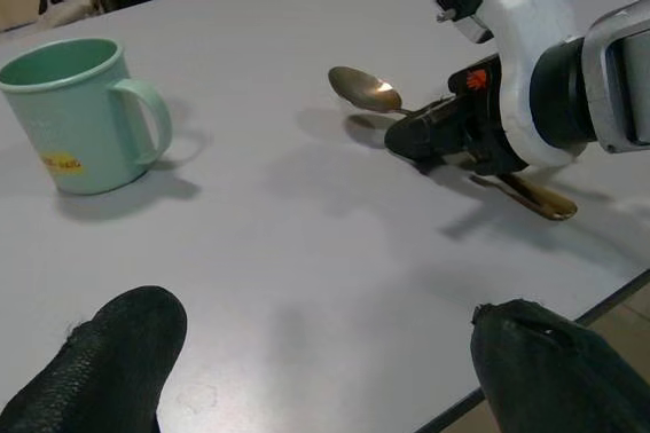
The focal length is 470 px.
Judging from the image, the brass-coloured spoon @ (367, 89) is about 5.9 centimetres long.
